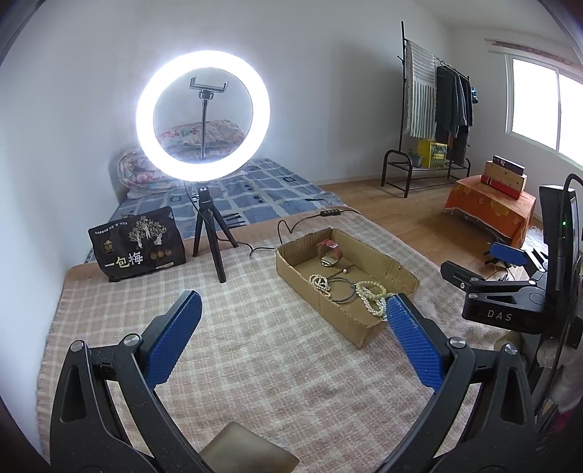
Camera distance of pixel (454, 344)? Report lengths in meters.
Approximately 0.062 meters.

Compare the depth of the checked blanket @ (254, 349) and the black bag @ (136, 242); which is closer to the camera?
The checked blanket.

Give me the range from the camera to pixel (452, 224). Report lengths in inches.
Approximately 53.5 inches.

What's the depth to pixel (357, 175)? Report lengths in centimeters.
Approximately 213.3 centimeters.

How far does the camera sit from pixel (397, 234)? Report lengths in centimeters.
Approximately 126.4 centimeters.

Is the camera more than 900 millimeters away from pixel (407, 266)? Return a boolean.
False

